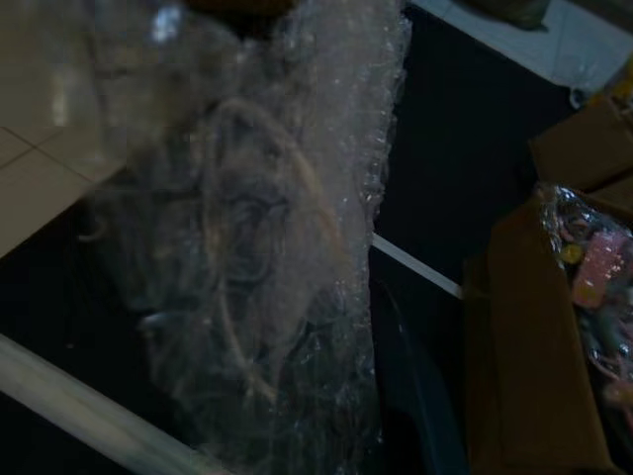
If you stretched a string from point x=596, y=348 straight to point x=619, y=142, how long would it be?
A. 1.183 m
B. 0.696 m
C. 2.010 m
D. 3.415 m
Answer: B
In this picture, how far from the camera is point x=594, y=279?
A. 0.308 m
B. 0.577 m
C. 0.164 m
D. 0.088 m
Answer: B
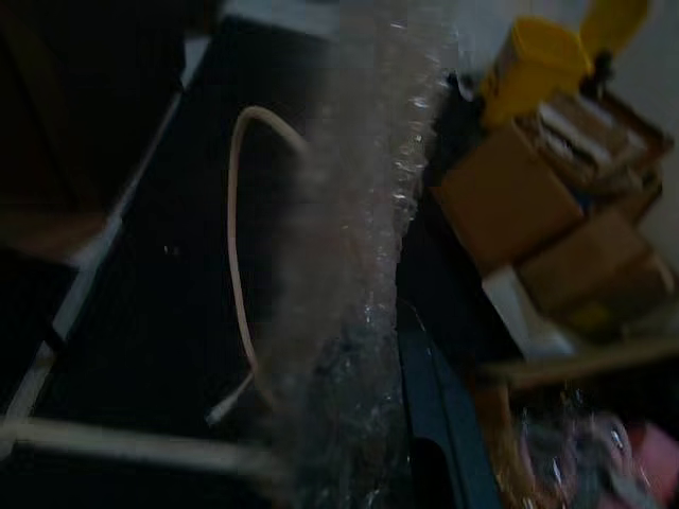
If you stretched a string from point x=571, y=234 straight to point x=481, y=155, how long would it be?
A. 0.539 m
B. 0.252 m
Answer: B
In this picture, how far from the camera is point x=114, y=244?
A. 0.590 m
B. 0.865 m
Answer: B
